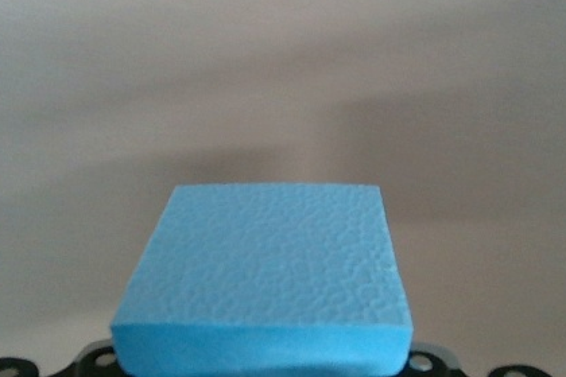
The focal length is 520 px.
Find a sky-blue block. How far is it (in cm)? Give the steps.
Position in the image: (258, 276)
Edges: (128, 284), (399, 278)
Span in the image = sqrt((399 - 128)**2 + (284 - 278)**2) = 271 px
True span ~ 6.2 cm
Distance from the camera = focal length * true span / span in the image = 520 * 6.2 / 271 = 11.9 cm
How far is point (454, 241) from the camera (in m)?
0.241
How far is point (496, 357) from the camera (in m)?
0.267
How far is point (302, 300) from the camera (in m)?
0.115
